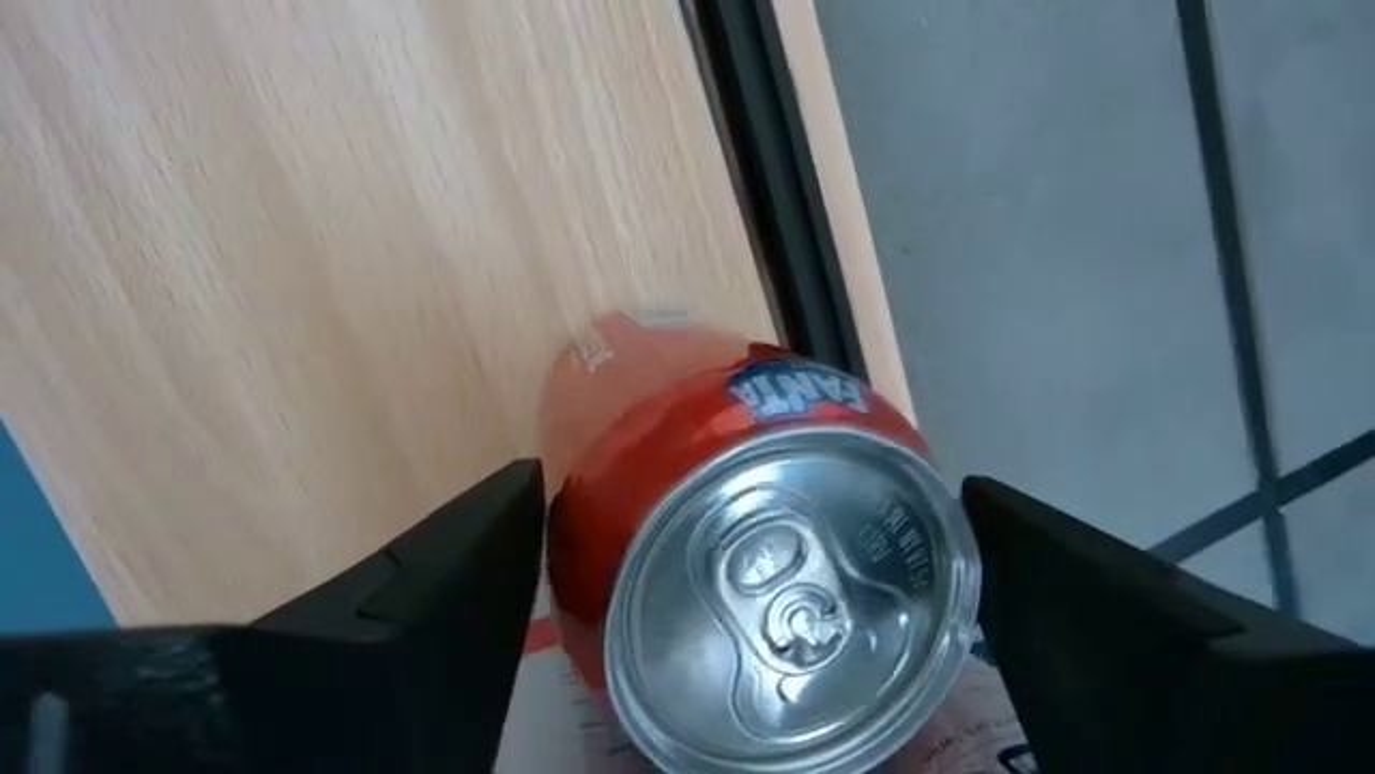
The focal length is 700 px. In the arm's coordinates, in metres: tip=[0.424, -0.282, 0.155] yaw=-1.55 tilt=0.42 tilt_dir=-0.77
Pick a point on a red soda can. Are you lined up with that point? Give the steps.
Red soda can: at (750, 570)
Going straight down, the gripper lands at: (761, 509)
Error right in the picture ≈ -0.007 m
Error up in the picture ≈ -0.004 m
Picture right, in the arm's axes = (cos(yaw), sin(yaw)) = (cos(-1.55), sin(-1.55)) = (0.021, -1.000)
Picture up, in the arm's axes = (-sin(yaw), cos(yaw)) = (1.000, 0.021)
Move = error right · picture right + error up · picture up = -0.007 · (0.021, -1.000) + (-0.004) · (1.000, 0.021) = (-0.004, 0.007) m
Target = tip + move = (0.424, -0.282) + (-0.004, 0.007) = (0.420, -0.275) m
Length of the move = √((-0.004)² + 0.007²) = 0.008 m
Lined up (within 0.02 m)? 0.008 < 0.02, so yes
